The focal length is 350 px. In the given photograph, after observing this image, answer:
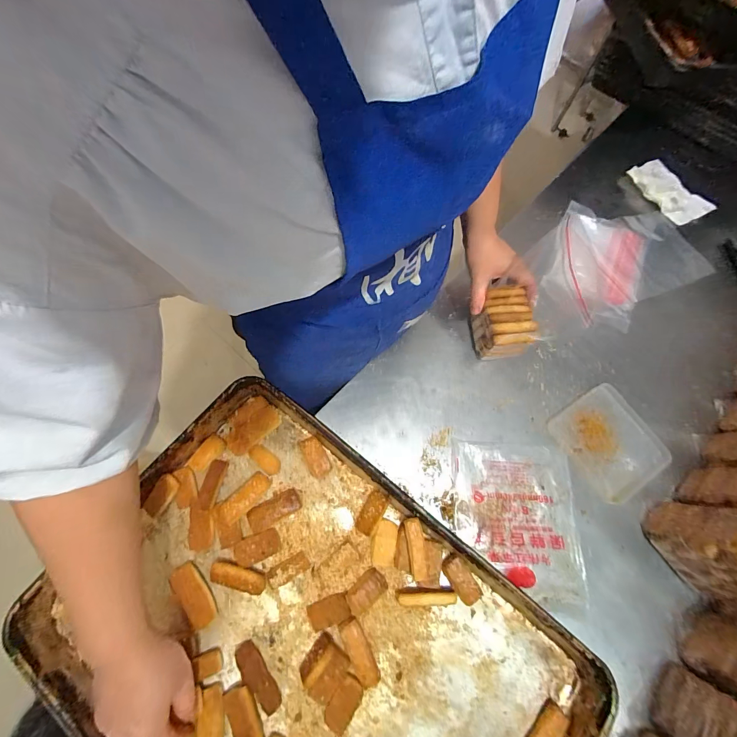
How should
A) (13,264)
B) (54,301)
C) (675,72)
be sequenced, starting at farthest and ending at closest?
(675,72) > (54,301) > (13,264)

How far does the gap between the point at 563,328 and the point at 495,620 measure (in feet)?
1.478

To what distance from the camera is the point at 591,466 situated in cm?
52.2

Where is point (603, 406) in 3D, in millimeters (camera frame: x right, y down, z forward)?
(372, 60, 553)

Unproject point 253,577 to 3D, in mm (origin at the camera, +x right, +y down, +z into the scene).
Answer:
(-142, 259, 432)

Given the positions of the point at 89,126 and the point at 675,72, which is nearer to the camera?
the point at 89,126

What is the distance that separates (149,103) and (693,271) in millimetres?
856

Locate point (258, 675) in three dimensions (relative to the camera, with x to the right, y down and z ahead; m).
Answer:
(-0.129, 0.360, 0.409)

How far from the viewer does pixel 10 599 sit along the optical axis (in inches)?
58.84

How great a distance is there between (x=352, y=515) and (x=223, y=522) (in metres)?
0.170

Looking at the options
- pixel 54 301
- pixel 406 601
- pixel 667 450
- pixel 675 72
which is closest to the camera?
pixel 54 301

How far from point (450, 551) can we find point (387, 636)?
12.8cm

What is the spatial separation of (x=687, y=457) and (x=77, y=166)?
2.532 ft

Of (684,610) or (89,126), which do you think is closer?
(89,126)

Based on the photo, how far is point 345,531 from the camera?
18.72 inches

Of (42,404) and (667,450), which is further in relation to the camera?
(667,450)

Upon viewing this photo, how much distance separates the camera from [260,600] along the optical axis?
0.444 m

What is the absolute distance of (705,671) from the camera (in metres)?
0.419

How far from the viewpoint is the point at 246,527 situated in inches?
18.56

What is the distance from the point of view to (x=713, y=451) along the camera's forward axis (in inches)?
20.80

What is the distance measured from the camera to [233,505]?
45.5 centimetres

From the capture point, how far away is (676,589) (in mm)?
482

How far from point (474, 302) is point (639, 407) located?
31.6 centimetres
